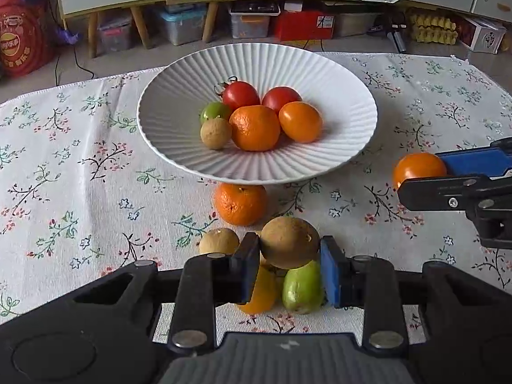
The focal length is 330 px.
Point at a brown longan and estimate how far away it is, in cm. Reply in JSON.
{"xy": [290, 243], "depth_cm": 15.1}
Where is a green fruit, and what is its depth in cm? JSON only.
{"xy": [302, 286], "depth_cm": 18.8}
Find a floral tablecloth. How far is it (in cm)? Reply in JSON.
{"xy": [52, 173], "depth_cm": 25.1}
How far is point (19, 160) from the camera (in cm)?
25.6
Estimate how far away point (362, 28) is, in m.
1.336
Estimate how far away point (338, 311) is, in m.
0.199
